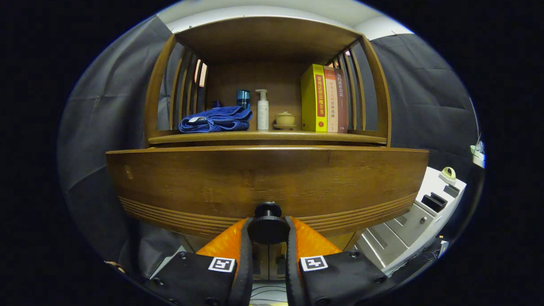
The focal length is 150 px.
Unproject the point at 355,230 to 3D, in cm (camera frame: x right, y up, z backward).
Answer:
(12.5, -12.8, -16.4)

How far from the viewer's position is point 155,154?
140 mm

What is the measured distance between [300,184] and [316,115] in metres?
0.35

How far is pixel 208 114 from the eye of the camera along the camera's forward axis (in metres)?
0.36

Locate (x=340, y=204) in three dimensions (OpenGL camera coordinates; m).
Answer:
(0.088, -0.073, -0.161)

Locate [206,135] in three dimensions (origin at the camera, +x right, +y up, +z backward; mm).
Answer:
(-119, 37, -250)

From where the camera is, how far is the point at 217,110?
1.236 feet

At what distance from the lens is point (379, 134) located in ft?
0.95

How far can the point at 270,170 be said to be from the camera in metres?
0.15

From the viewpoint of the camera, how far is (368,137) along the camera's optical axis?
263mm

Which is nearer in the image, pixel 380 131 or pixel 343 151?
pixel 343 151

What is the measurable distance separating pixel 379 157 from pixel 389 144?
17.2 centimetres

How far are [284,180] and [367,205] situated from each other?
0.13 metres

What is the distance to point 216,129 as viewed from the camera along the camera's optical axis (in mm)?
338

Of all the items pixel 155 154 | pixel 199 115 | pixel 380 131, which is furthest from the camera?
pixel 199 115

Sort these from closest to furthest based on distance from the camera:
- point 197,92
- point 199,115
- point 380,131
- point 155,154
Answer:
point 155,154 < point 380,131 < point 199,115 < point 197,92

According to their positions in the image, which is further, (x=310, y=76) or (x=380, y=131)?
(x=310, y=76)

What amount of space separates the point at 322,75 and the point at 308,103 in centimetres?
13.9

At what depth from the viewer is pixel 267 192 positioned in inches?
5.95

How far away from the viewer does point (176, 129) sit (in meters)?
0.37

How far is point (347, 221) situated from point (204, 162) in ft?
0.65

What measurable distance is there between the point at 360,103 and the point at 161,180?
493 millimetres

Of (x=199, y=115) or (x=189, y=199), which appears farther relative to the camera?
(x=199, y=115)
